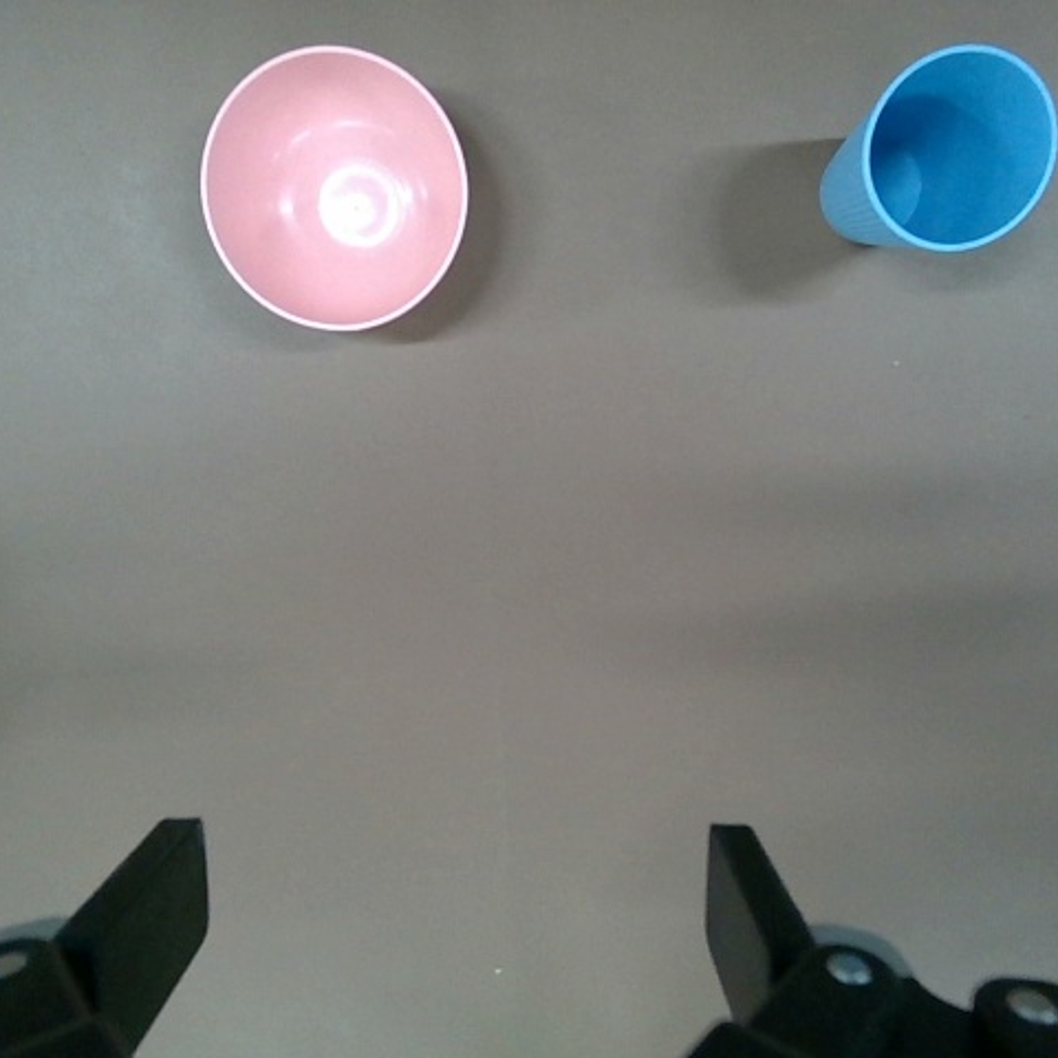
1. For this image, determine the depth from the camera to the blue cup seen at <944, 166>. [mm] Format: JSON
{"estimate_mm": 440}
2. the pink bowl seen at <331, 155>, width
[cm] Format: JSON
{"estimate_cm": 13.4}
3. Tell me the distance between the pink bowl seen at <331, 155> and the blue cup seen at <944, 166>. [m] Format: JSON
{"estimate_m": 0.324}
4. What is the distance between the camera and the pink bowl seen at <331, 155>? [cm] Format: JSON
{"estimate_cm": 45.9}
